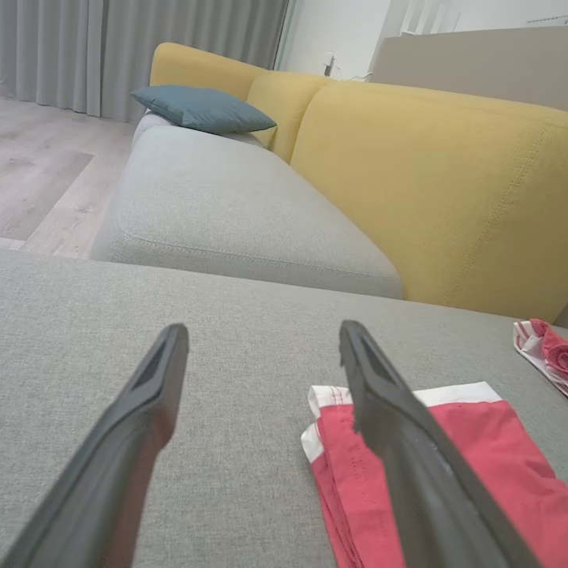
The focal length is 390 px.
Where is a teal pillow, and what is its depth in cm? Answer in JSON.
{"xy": [203, 109], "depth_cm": 156.1}
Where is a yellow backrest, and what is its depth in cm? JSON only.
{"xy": [483, 184], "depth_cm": 64.1}
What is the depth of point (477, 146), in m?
0.669
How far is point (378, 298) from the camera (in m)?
0.508
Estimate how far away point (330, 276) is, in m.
0.670
